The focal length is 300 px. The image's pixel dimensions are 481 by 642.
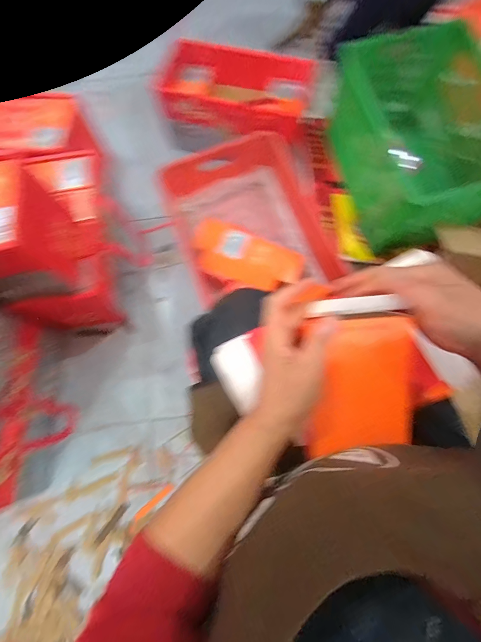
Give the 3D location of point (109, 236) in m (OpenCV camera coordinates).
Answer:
(-0.337, -0.216, 0.768)

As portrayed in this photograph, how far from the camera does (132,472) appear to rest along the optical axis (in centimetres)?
74.3

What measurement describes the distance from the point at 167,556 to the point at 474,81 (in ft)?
3.94

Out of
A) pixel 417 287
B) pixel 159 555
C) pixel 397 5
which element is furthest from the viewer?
pixel 397 5

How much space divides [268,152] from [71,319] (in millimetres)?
691

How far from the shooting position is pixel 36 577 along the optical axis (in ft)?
2.24

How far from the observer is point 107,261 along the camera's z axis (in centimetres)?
76.8

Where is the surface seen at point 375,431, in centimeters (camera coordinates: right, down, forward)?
(13.9, 11.3, 30.8)

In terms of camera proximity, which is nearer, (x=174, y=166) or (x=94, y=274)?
(x=94, y=274)

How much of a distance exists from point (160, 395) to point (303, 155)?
0.85 meters

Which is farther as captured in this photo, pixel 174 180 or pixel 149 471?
pixel 174 180

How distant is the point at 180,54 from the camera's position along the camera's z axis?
835mm

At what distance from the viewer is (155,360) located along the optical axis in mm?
858

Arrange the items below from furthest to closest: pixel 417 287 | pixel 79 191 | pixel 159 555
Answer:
pixel 79 191
pixel 417 287
pixel 159 555

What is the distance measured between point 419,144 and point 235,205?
2.117ft

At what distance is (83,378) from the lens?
759mm

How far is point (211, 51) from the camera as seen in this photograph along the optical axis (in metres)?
0.83

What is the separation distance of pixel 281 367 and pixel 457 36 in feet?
3.38

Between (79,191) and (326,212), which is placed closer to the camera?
(79,191)

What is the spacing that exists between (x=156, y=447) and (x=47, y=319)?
1.350 ft

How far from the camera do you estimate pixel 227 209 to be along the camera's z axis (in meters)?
0.92

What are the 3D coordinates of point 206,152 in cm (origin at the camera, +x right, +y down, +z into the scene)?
(-9.7, -48.6, 86.6)

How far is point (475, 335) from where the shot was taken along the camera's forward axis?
0.24 metres
